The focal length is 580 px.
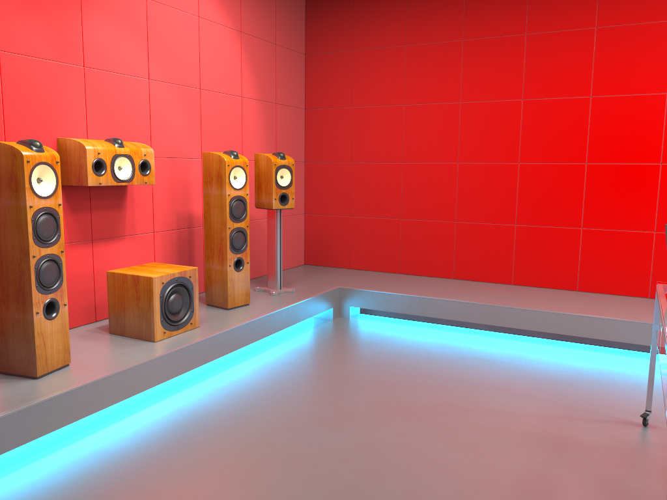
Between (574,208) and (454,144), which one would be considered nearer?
(574,208)

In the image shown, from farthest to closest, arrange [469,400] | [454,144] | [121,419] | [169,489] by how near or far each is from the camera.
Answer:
[454,144] → [469,400] → [121,419] → [169,489]

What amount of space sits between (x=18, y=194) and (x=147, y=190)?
1362 millimetres

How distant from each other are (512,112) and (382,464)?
10.7 ft

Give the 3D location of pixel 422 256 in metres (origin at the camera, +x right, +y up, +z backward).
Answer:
(0.79, -0.06, -5.13)

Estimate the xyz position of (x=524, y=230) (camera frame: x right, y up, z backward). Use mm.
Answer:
(1554, 162, -4696)

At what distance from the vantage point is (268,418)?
277 centimetres

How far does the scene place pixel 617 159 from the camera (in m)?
4.32

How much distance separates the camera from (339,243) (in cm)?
550

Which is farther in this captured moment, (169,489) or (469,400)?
(469,400)

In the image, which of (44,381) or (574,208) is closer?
(44,381)

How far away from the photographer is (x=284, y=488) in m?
2.16

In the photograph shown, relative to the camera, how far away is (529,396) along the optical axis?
10.1 ft

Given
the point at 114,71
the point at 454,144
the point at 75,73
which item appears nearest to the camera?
the point at 75,73

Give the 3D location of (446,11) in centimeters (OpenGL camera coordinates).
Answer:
(93, 197, -478)

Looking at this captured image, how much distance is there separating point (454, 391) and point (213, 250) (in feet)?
5.90

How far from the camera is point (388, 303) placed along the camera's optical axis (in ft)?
14.6

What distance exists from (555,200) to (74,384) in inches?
144

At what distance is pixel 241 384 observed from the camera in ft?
10.5

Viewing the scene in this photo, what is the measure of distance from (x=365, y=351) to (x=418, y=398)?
0.82 meters

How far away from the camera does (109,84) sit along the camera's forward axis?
3.47 m

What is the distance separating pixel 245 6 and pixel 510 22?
2096mm

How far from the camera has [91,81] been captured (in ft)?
11.0
